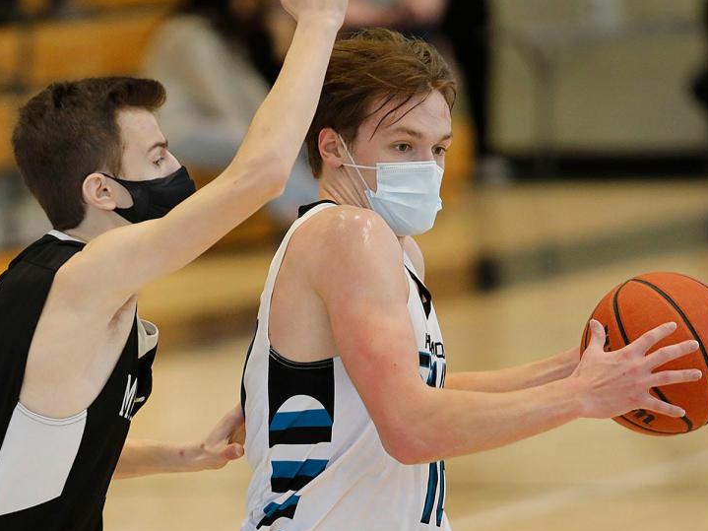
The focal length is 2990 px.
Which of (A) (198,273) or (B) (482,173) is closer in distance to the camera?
(A) (198,273)

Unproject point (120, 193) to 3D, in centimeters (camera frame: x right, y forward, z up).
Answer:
(-39, 496, 12)

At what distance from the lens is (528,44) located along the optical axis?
26.0 metres

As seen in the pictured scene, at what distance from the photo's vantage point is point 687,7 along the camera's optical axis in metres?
25.4

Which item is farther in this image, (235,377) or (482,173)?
(482,173)

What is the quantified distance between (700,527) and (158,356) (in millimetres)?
5351

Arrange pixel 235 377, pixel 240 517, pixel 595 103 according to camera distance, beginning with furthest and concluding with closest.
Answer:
pixel 595 103 > pixel 235 377 > pixel 240 517

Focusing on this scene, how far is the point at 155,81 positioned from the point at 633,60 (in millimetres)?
20767

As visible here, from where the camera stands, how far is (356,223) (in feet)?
14.9

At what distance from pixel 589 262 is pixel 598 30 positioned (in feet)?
26.9

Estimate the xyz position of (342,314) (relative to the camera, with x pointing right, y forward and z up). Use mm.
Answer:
(-17, 4391, -72)

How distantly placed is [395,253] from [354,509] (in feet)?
1.49

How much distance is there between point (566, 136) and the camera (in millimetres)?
26543

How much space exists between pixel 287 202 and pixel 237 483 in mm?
9450

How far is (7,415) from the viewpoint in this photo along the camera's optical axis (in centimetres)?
471

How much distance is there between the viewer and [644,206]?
882 inches

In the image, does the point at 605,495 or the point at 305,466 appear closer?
the point at 305,466

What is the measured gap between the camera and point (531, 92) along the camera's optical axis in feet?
87.0

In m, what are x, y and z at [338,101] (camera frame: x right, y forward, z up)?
(-0.03, 4.93, 0.27)

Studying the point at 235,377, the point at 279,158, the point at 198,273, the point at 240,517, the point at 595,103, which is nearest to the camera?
the point at 279,158

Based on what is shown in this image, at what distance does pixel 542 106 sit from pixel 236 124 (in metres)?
7.54

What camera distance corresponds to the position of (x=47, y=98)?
5.04 meters

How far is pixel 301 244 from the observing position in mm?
4632
